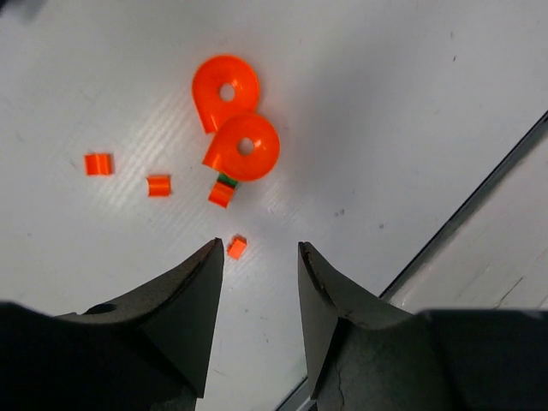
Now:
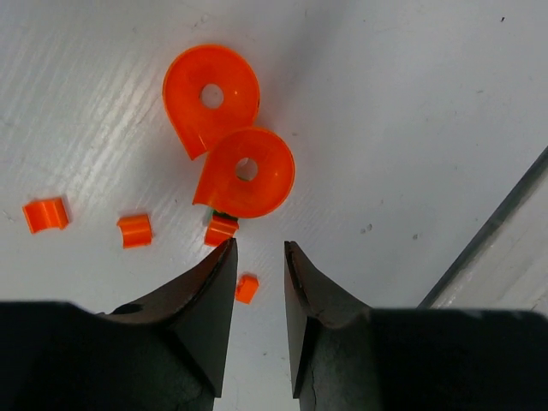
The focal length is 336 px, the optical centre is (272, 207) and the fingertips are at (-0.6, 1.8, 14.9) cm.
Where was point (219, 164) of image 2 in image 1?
[223, 139]
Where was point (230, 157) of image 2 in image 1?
[233, 135]
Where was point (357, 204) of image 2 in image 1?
[332, 190]
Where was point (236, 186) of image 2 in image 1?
[235, 156]
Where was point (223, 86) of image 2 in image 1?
[235, 86]
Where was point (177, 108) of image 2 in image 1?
[201, 97]
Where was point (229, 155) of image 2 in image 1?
[232, 134]
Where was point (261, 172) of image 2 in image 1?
[255, 148]
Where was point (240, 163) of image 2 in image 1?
[240, 140]
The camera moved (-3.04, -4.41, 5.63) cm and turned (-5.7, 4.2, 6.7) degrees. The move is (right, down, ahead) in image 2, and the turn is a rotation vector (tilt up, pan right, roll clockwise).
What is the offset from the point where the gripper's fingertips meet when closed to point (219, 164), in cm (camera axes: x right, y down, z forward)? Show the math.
Same point in image 1: (223, 139)
Lens distortion: small
Corrected for the turn = (223, 139) rotated by (5.7, -4.2, -6.7) degrees = (186, 110)
Parallax in y = 110 - 164 = -54 px
Pixels from centre = 110 - 207 = -97 px
Depth = (focal length × move down - pixels from centre × move ahead) / parallax = (336 × (-4.41) - (-97) × 5.63) / (-54) = (-1481.76 - (-546.11)) / (-54) = -935.65 / (-54) = 17.3 cm
Right of the camera = (x - centre x) × depth / focal length = (219 - 272) × 17.3 / 336 = -2.7 cm
Down from the camera = (y - centre y) × depth / focal length = (164 - 207) × 17.3 / 336 = -2.2 cm
Offset = (right, down, depth) - fingertips = (-2.7, -2.2, 17.3) - (-0.6, 1.8, 14.9) = (-2.1, -4.0, 2.4) cm
Between the fingers? no
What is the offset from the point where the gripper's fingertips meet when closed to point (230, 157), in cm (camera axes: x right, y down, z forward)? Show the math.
Same point in image 1: (233, 135)
Lens distortion: small
Corrected for the turn = (233, 135) rotated by (5.7, -4.2, -6.7) degrees = (196, 105)
Parallax in y = 105 - 157 = -52 px
Pixels from centre = 105 - 207 = -102 px
Depth = (focal length × move down - pixels from centre × move ahead) / parallax = (336 × (-4.41) - (-102) × 5.63) / (-52) = (-1481.76 - (-574.26)) / (-52) = -907.5 / (-52) = 17.5 cm
Right of the camera = (x - centre x) × depth / focal length = (230 - 272) × 17.5 / 336 = -2.2 cm
Down from the camera = (y - centre y) × depth / focal length = (157 - 207) × 17.5 / 336 = -2.6 cm
Offset = (right, down, depth) - fingertips = (-2.2, -2.6, 17.5) - (-0.6, 1.8, 14.9) = (-1.6, -4.4, 2.6) cm
Between the fingers? no
